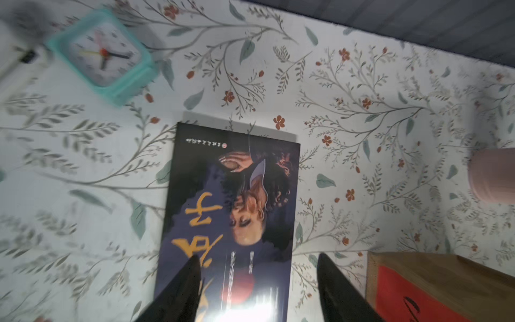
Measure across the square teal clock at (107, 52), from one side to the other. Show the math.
True size: about 5.9 cm
Edges: (82, 78), (129, 32)
Size in pixels = sqrt((129 - 82)^2 + (78 - 32)^2) = 66 px
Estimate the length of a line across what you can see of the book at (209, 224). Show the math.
True size: about 14.7 cm
Edges: (163, 219), (293, 234)
Size in pixels = sqrt((293 - 163)^2 + (234 - 219)^2) = 131 px
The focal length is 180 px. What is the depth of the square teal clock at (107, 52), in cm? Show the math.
Distance from the camera = focal length * true size / size in pixels = 180 * 5.9 / 66 = 16.1 cm
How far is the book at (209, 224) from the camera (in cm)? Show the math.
Distance from the camera = focal length * true size / size in pixels = 180 * 14.7 / 131 = 20.2 cm
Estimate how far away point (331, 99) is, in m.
0.26
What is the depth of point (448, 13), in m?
0.27
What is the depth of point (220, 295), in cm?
19.8
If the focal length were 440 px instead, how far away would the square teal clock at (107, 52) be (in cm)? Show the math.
Distance from the camera = focal length * true size / size in pixels = 440 * 5.9 / 66 = 39.3 cm
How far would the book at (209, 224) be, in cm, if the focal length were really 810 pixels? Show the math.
Distance from the camera = focal length * true size / size in pixels = 810 * 14.7 / 131 = 90.9 cm
